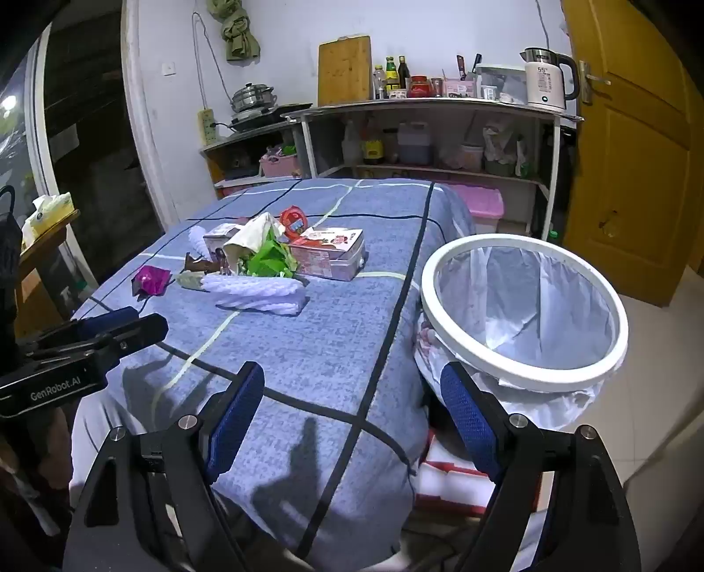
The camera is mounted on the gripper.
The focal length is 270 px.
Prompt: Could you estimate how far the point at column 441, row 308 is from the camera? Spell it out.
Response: twenty-three centimetres

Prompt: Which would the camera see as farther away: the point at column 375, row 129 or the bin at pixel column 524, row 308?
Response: the point at column 375, row 129

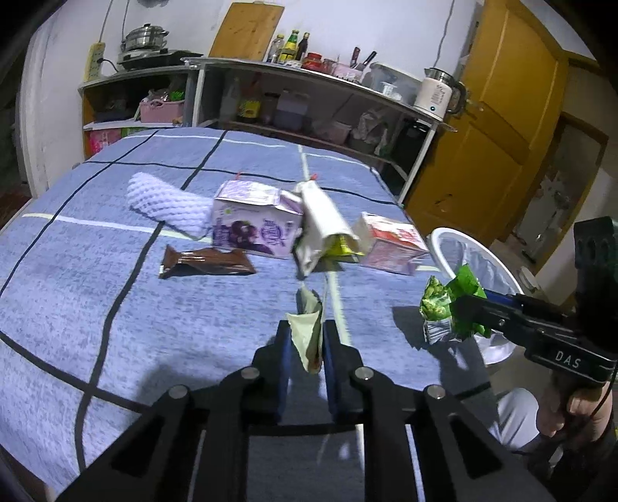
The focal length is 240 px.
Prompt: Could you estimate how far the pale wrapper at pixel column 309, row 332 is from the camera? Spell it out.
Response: twelve centimetres

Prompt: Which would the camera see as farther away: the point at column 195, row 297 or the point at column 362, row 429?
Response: the point at column 195, row 297

